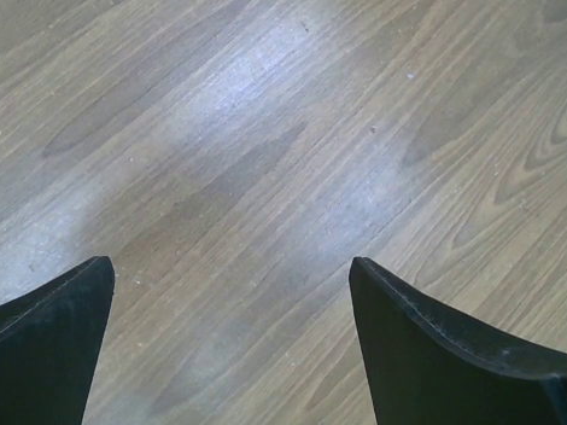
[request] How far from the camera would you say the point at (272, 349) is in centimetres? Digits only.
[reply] 28.8
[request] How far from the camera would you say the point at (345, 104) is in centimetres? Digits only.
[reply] 30.3
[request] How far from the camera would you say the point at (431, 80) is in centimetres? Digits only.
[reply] 32.3
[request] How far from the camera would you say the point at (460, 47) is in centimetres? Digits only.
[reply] 33.0
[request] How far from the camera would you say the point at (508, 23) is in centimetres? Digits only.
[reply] 34.2
